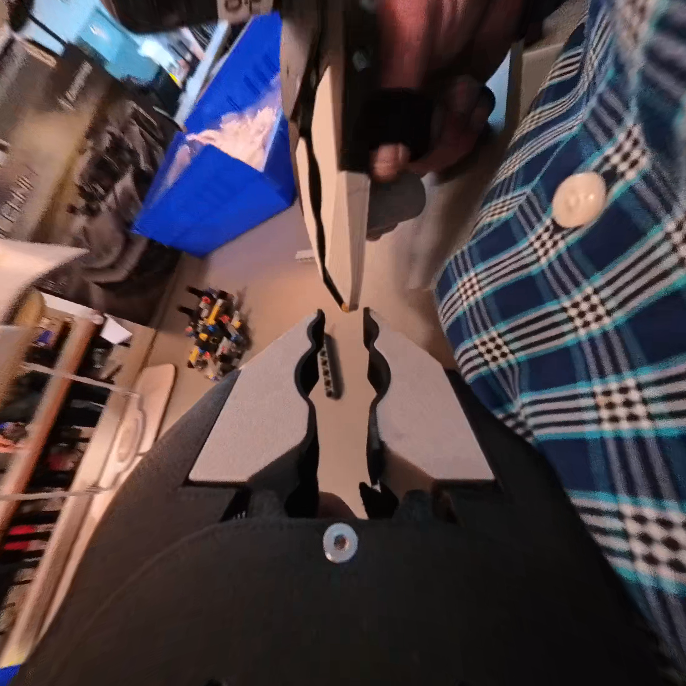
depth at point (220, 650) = 3.9 cm
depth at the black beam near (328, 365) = 20.1 cm
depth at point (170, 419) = 37.0 cm
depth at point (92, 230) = 51.1 cm
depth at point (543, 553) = 5.1 cm
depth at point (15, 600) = 156.8 cm
